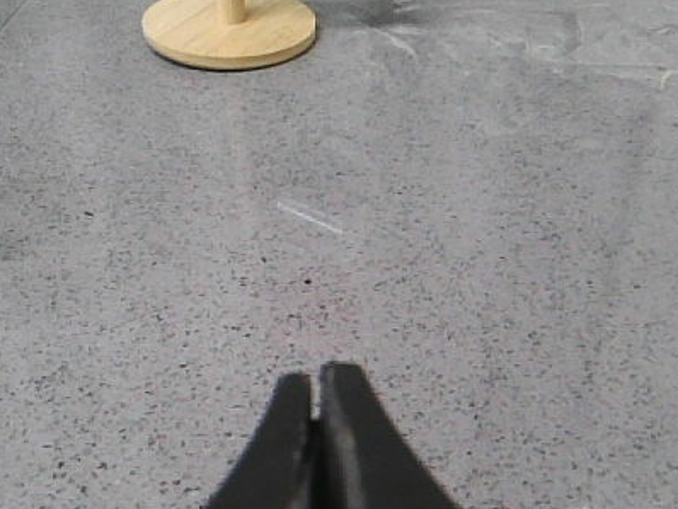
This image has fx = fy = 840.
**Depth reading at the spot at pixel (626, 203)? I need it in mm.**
436

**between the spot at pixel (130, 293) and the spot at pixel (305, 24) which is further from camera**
spot at pixel (305, 24)

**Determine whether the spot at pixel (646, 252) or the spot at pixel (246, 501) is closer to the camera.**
spot at pixel (246, 501)

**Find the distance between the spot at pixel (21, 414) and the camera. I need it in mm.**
317

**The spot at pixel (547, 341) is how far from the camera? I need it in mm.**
353

